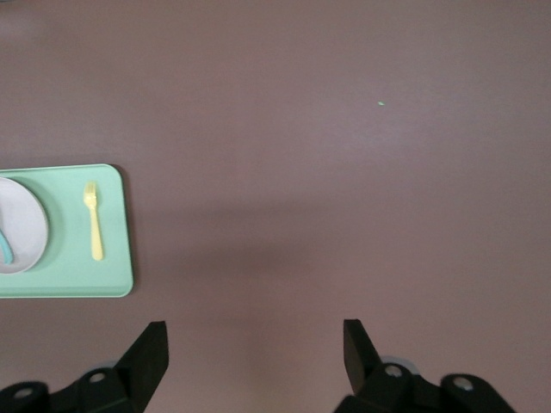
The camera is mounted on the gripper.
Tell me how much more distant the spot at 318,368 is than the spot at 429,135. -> 0.090 m
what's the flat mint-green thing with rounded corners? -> a tray
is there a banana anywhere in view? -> no, there isn't
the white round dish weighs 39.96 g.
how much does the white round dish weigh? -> it weighs 39.96 g.
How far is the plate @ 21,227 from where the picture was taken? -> 0.665 m
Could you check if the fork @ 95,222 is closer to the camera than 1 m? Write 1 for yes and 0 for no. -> 1
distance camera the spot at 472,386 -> 0.095 m
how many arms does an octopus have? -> eight arms
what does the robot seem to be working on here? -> it looks like it's setting out or clearing away some tableware.
